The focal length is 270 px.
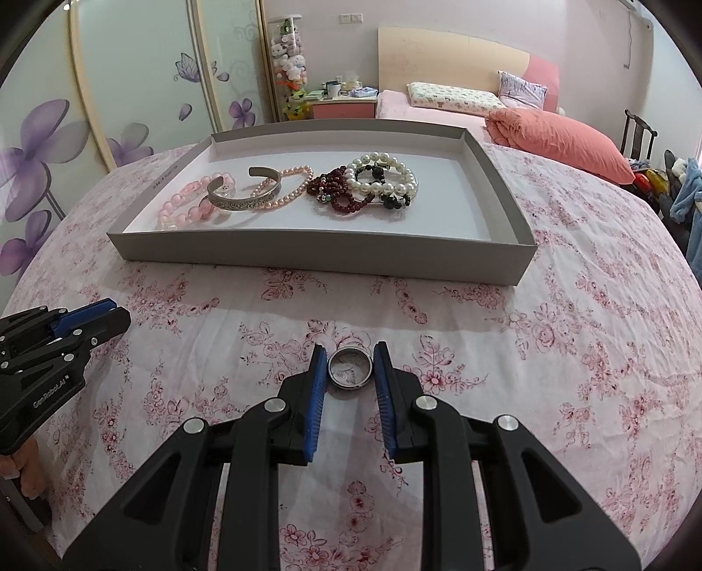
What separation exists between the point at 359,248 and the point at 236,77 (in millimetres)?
1897

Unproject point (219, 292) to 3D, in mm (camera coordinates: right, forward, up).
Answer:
(-84, 158, -5)

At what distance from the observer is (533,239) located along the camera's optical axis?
5.01 inches

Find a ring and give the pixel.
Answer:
(349,368)

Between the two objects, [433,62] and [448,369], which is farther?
[433,62]

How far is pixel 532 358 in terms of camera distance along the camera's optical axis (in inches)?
4.69

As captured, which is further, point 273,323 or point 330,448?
point 273,323

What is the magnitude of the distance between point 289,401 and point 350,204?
0.508 ft

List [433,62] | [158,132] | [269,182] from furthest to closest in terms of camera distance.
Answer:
[433,62] → [158,132] → [269,182]

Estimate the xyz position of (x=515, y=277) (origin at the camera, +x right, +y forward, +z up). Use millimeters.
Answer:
(100, 142, 5)

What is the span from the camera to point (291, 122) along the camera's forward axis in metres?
0.28

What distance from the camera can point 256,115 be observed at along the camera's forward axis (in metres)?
1.64

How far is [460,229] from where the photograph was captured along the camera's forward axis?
0.603 ft

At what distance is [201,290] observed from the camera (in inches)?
6.32

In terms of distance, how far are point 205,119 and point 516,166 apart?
1.56 meters

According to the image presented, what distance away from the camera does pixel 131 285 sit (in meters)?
0.17

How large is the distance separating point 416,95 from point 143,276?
1.77m

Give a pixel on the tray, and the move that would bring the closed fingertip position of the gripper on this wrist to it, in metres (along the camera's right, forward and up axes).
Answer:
(324,252), offset (-0.015, 0.018, 0.054)

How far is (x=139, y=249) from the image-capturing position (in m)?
0.17
